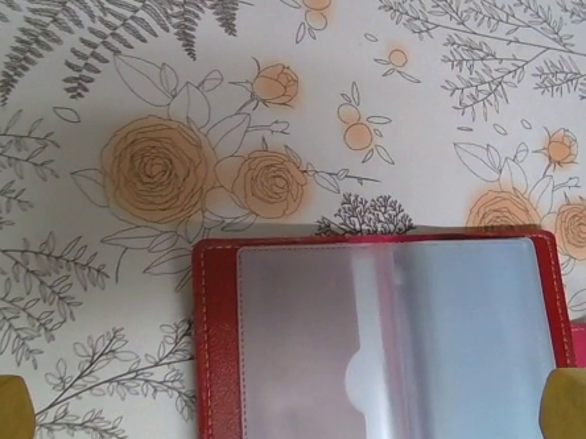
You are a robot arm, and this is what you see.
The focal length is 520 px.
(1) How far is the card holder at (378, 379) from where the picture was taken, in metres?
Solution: 0.193 metres
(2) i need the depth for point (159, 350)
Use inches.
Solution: 6.7 inches
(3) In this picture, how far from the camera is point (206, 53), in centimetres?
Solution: 19.3 centimetres
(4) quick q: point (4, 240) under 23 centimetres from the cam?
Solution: yes
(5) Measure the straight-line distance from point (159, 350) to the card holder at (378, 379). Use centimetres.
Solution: 8.1 centimetres
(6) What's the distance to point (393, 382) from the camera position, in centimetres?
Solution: 19.4 centimetres
